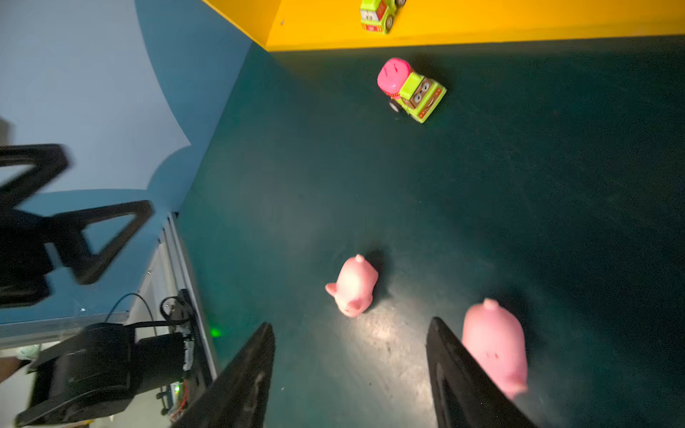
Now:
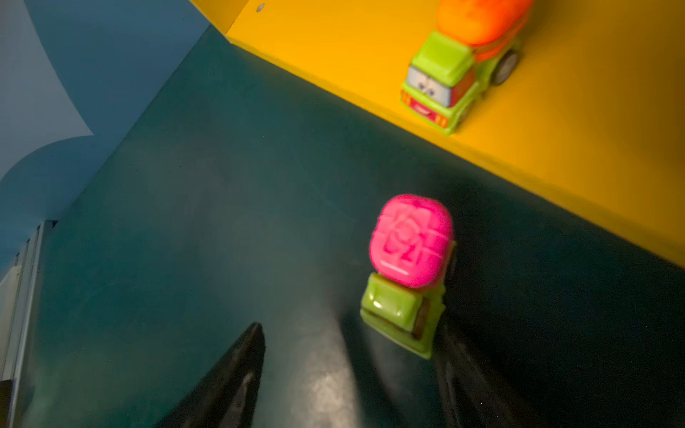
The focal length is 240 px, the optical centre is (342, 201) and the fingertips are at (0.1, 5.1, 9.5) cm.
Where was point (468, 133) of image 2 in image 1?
[394, 31]
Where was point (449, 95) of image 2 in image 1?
[377, 14]
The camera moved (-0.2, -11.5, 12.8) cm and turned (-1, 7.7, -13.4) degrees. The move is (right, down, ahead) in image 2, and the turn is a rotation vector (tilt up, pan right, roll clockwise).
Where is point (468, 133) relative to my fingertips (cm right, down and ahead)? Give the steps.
In image 1: (394, 31)
Lens distortion: small, but non-square pixels can throw off triangulation
Estimated depth ≈ 10.4 cm
Right of the camera ≈ 5.4 cm
Down from the camera ≈ -2.7 cm
Offset = (right, down, depth) - fingertips = (5.4, -2.7, 10.4) - (0.1, 5.1, 9.5) = (5.3, -7.8, 0.9) cm
Between the fingers? no
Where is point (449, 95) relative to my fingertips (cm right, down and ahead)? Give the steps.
In image 1: (377, 14)
Lens distortion: small, but non-square pixels can throw off triangulation
Estimated depth ≈ 9.0 cm
Right of the camera ≈ 4.0 cm
Down from the camera ≈ -3.7 cm
Offset = (right, down, depth) - fingertips = (4.0, -3.7, 9.0) - (0.1, 5.1, 9.5) = (3.9, -8.8, -0.5) cm
Between the fingers? no
